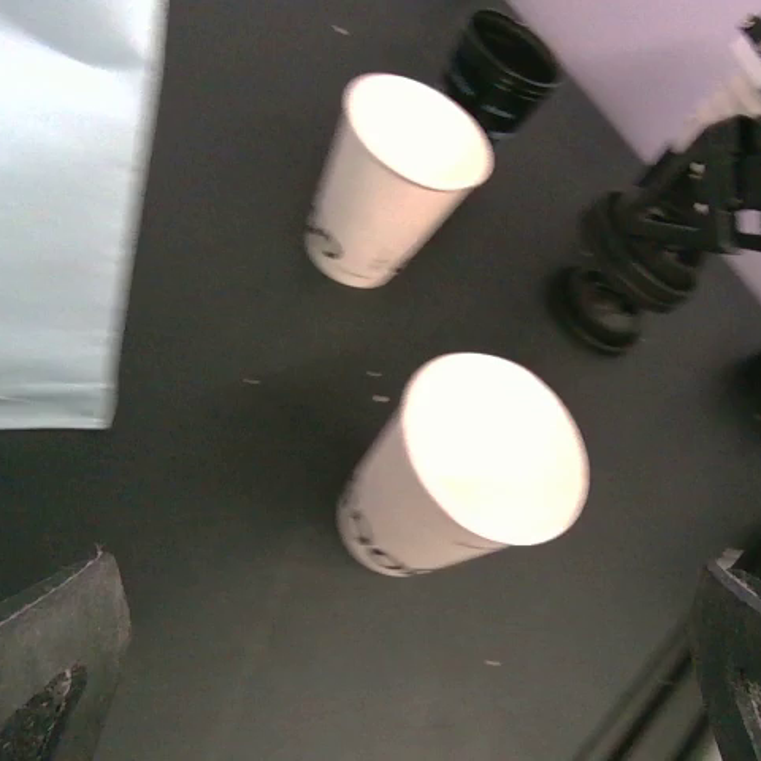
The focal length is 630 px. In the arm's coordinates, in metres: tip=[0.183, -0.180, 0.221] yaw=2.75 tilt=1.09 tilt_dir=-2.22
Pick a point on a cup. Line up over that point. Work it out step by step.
Cup: pixel (409, 154)
Going straight down, the gripper lands at: (189, 720)
Error right in the picture ≈ 0.061 m
Error up in the picture ≈ 0.308 m
Picture right, in the arm's axes = (cos(yaw), sin(yaw)) = (cos(2.75), sin(2.75)) = (-0.924, 0.382)
Picture up, in the arm's axes = (-sin(yaw), cos(yaw)) = (-0.382, -0.924)
Move = error right · picture right + error up · picture up = 0.061 · (-0.924, 0.382) + 0.308 · (-0.382, -0.924) = (-0.174, -0.261) m
Target = tip + move = (0.183, -0.180) + (-0.174, -0.261) = (0.009, -0.441) m
Length of the move = √((-0.174)² + (-0.261)²) = 0.314 m
Lined up before the move (within 0.02 m)? 0.314 ≥ 0.02, so no
